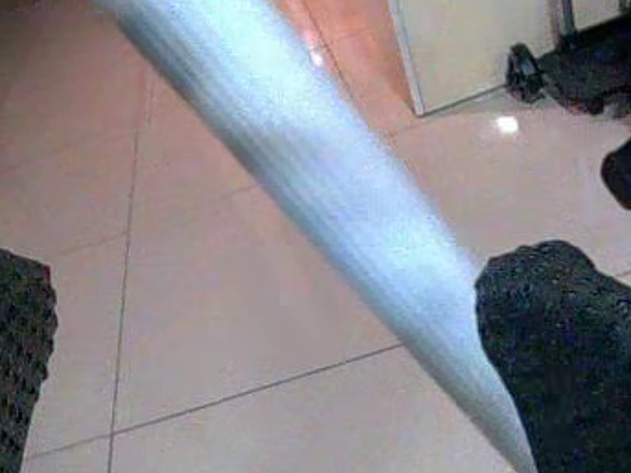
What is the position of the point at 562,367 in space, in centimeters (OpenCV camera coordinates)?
(2.7, 1.4, 8.7)

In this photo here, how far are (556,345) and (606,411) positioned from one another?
10 mm

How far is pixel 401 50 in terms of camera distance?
4.354 feet

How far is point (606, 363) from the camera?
7.9 centimetres

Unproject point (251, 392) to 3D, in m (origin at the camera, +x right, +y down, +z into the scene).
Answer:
(-0.091, 0.215, 1.026)

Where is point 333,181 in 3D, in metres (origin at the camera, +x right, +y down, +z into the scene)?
(0.003, -0.009, 0.119)

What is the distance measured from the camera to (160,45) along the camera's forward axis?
0.11 m

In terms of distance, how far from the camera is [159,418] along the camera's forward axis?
104.7cm

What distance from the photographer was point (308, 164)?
0.387ft

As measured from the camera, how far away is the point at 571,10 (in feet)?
4.19

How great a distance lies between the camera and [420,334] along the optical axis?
12.8 cm

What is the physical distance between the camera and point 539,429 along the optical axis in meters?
0.09

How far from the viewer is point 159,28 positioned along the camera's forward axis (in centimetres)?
10.9
